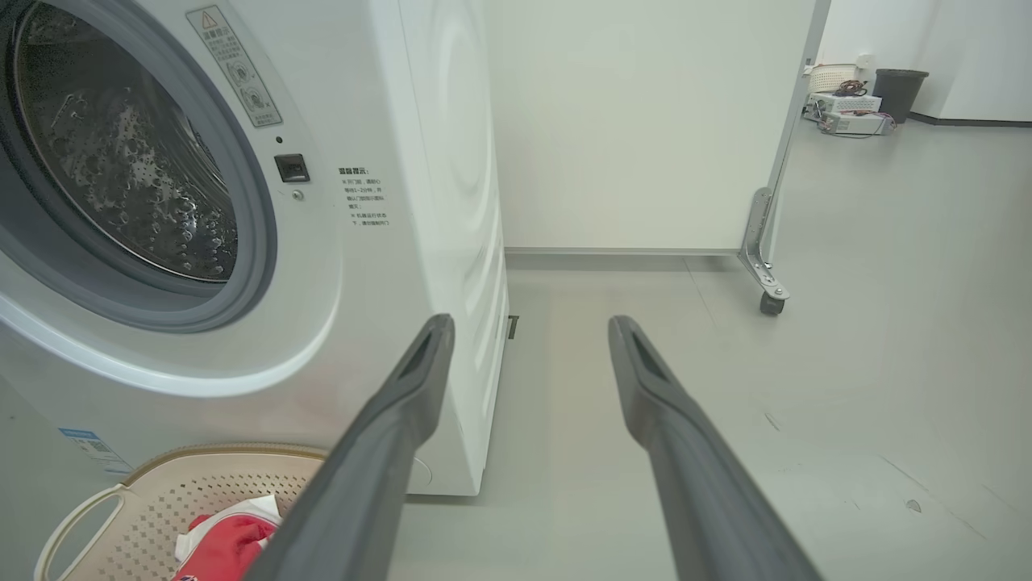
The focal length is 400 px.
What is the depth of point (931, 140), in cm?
190.8
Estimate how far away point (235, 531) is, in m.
0.381
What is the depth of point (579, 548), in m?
0.464
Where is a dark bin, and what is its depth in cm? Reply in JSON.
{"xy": [899, 93], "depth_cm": 207.2}
